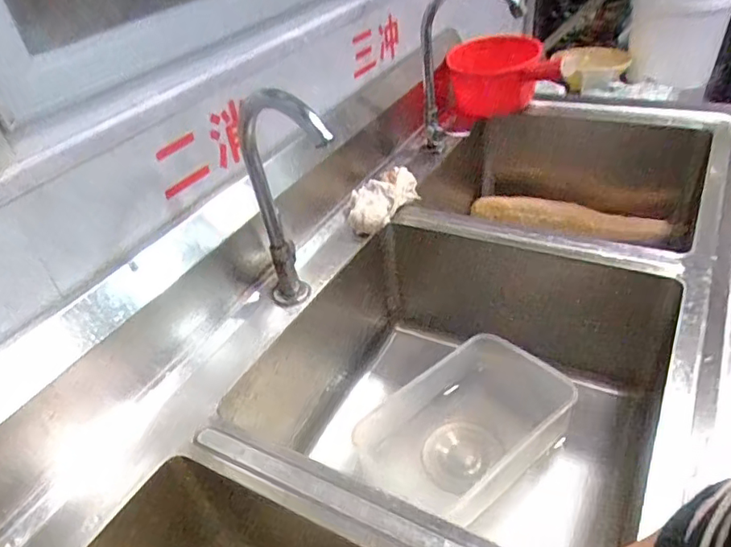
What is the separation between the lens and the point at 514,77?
3.678 feet

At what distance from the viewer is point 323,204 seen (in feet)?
2.778

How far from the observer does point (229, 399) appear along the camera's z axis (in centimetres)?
60.7

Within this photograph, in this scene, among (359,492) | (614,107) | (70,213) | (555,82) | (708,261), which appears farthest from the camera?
(555,82)

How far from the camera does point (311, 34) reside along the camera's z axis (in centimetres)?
81.4

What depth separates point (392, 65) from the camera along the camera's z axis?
41.92 inches

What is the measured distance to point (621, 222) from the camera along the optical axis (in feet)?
3.448

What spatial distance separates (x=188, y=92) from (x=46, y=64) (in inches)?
6.10

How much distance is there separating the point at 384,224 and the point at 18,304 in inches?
18.37

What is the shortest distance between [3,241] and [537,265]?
0.612 m

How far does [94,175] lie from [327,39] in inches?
16.50

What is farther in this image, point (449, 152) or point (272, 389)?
point (449, 152)

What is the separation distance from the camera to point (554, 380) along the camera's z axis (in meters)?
0.761

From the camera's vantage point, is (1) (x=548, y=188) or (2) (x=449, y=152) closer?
(2) (x=449, y=152)

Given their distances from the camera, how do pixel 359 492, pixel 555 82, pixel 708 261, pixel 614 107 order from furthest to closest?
pixel 555 82 → pixel 614 107 → pixel 708 261 → pixel 359 492

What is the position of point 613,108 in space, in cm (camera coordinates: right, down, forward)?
(47.4, -31.7, 104.4)

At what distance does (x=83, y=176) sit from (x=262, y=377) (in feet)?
0.953

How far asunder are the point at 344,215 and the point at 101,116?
39.6 centimetres

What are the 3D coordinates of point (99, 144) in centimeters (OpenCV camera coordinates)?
(-26.9, -13.0, 55.0)

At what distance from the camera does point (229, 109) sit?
691 mm

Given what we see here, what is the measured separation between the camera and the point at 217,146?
68.8 centimetres

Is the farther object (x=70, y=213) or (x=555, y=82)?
(x=555, y=82)

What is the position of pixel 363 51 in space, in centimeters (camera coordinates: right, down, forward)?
(-0.4, -40.9, 100.1)
